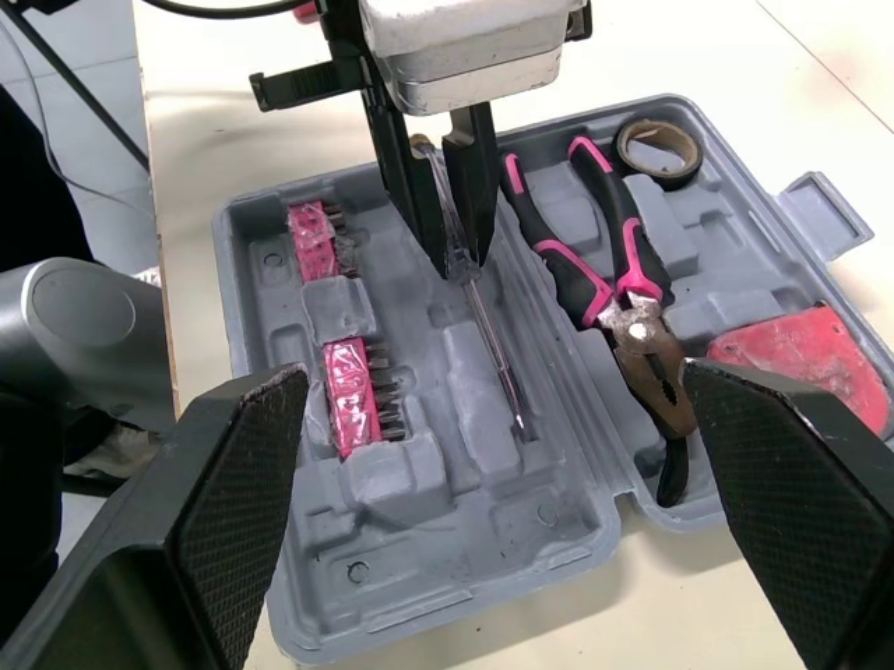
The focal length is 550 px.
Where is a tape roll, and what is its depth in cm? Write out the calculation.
Pixel: (662, 136)
Edges: (618, 131), (697, 171)
Span in pixels = √((697 − 618)² + (171 − 131)²) = 89 px
Real span ≈ 4.3 cm
Distance = focal length × real span / span in pixels = 550 × 4.3 / 89 = 26.6 cm
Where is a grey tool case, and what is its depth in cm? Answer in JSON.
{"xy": [442, 524], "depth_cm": 19.4}
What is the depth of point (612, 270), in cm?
24.6
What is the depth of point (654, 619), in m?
0.182
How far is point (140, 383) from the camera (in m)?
0.361
